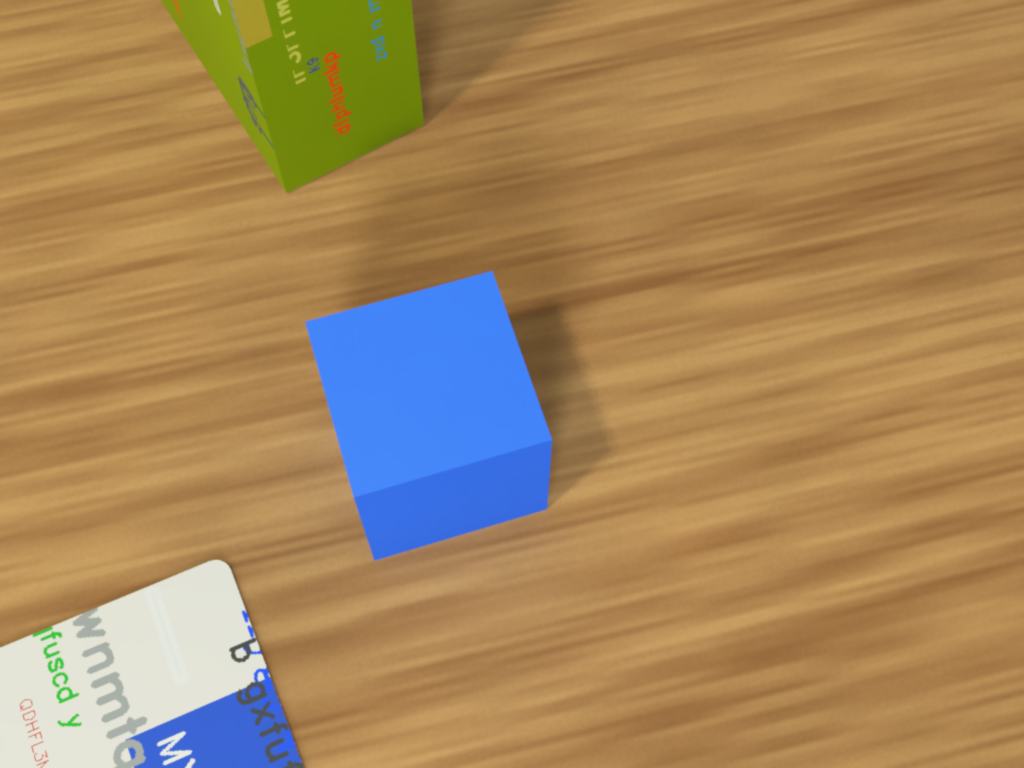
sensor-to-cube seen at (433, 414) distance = 219 millimeters
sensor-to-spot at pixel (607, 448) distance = 254 millimeters
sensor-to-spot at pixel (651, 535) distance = 246 millimeters
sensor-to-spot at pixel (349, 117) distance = 270 millimeters
